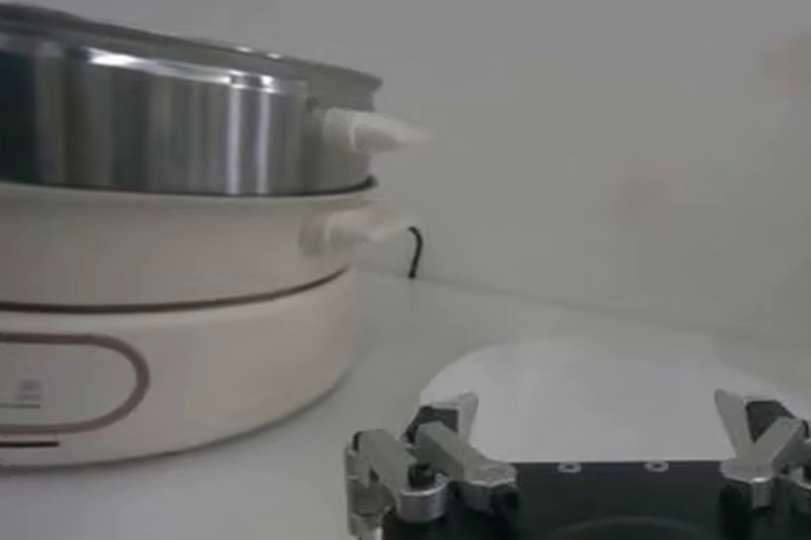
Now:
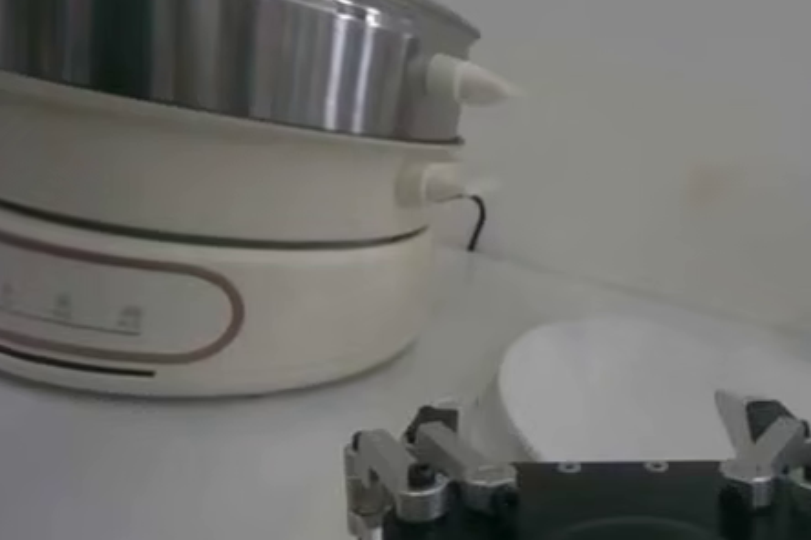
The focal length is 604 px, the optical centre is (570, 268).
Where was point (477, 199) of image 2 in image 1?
[413, 229]
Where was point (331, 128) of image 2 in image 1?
[232, 192]
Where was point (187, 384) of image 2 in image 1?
[101, 447]
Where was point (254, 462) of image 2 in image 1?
[170, 519]
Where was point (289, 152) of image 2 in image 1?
[187, 219]
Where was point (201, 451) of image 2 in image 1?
[117, 513]
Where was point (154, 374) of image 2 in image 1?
[59, 444]
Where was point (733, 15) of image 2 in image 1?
[649, 36]
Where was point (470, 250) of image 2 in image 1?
[410, 277]
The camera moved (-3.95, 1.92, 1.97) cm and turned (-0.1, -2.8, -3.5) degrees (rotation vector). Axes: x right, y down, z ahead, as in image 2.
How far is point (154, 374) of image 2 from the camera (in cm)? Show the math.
Same point in image 1: (59, 444)
Lens distortion: too large to triangulate
Depth by eye ≈ 28.5 cm
